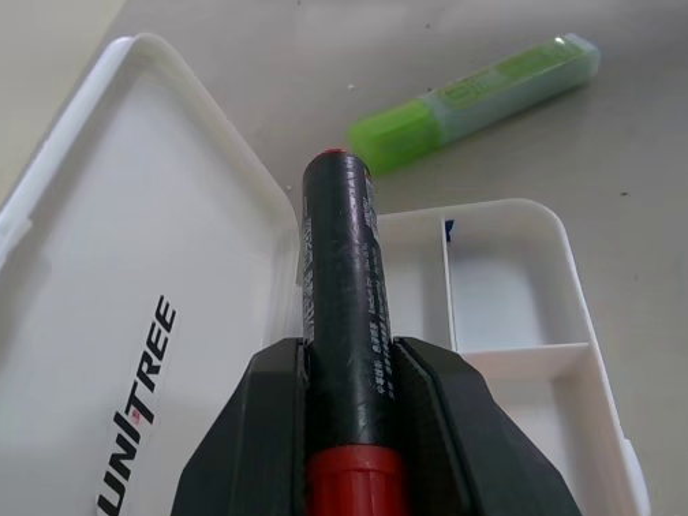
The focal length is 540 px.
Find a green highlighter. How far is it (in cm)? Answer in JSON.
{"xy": [391, 138], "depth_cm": 22.3}
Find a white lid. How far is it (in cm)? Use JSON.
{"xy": [145, 210], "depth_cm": 14.5}
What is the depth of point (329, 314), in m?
0.098
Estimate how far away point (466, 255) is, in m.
0.184
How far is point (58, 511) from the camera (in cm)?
10.3
